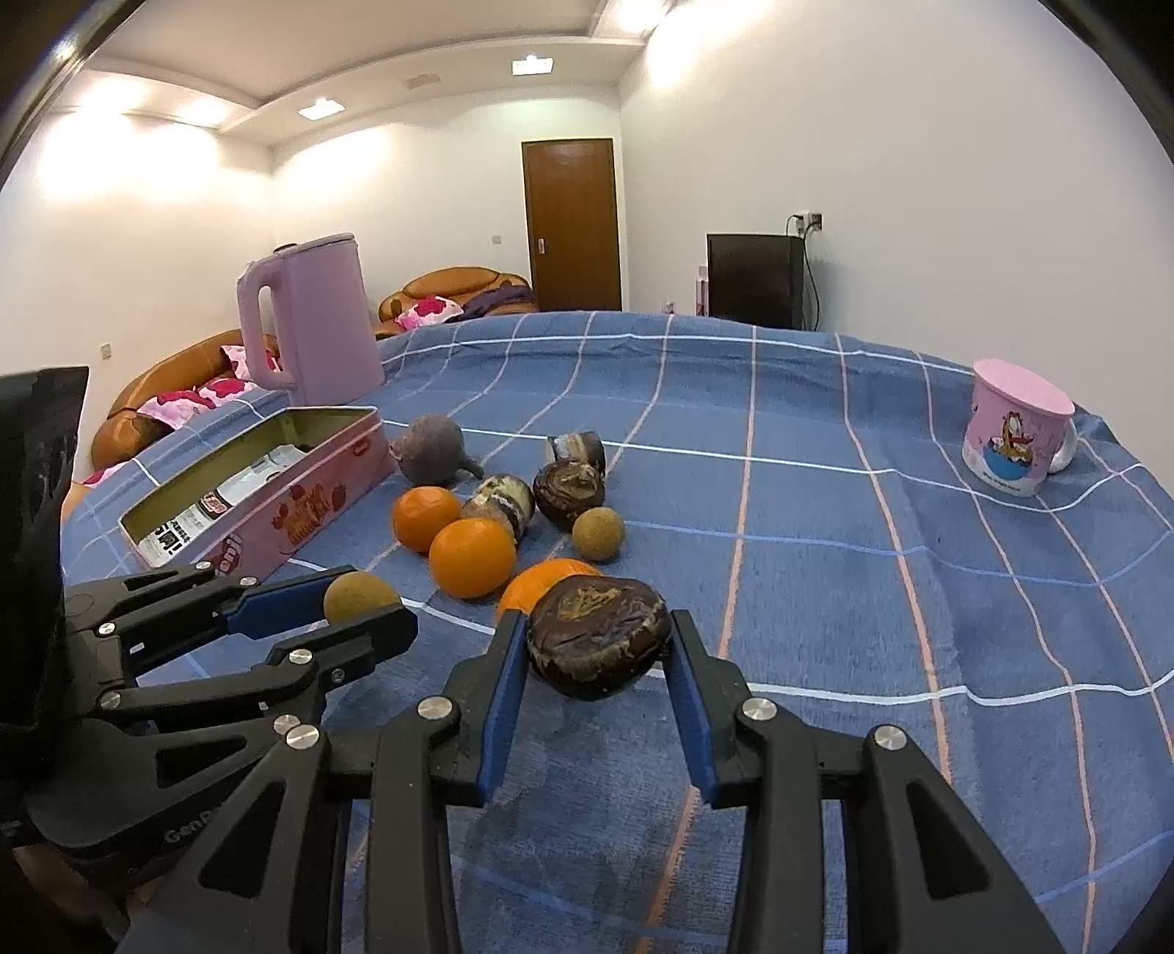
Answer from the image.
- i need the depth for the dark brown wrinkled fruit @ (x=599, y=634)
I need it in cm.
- The depth is 10.0 cm.
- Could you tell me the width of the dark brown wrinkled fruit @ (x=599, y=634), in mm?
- Around 34 mm across.
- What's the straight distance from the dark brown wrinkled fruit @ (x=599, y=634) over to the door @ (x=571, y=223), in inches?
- Around 180.2 in, point to point.
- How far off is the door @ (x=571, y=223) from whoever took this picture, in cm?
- It's about 375.1 cm away.
